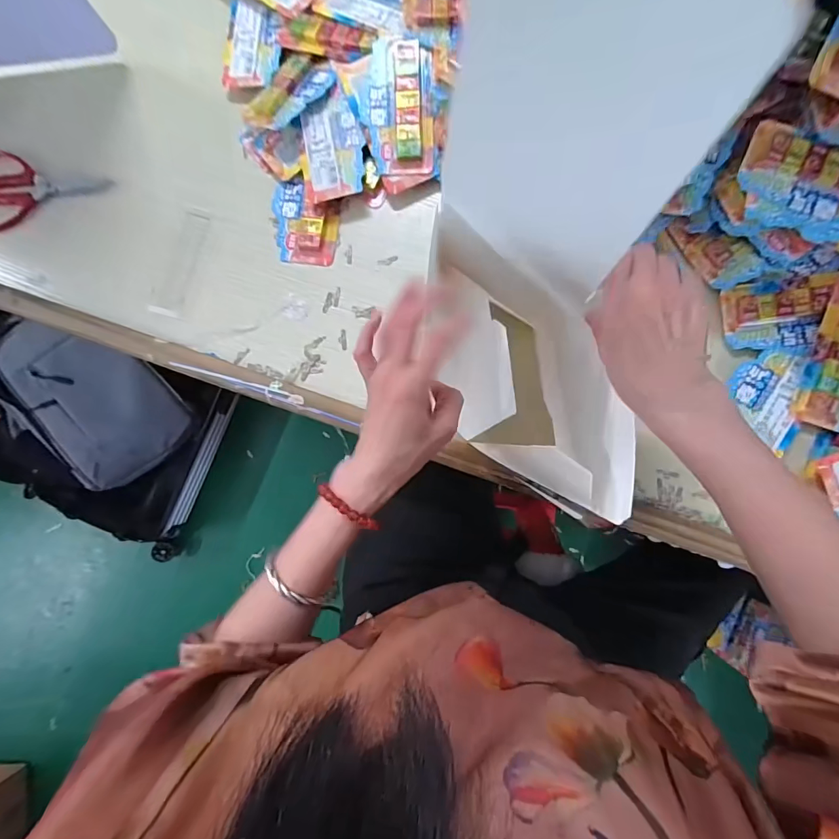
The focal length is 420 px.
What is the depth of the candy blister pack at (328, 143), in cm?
46.1
